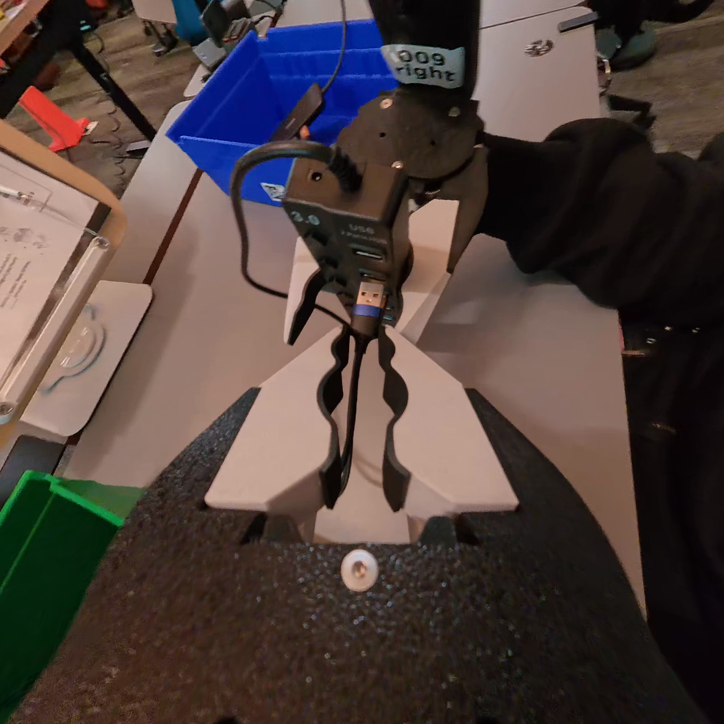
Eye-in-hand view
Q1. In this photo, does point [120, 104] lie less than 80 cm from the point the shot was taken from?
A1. No

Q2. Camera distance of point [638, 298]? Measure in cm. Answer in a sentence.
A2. Relative to the camera, point [638, 298] sits at a depth of 25.1 cm.

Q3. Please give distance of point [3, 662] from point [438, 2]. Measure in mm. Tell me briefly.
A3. Straight-line distance, point [3, 662] to point [438, 2]: 533 mm.

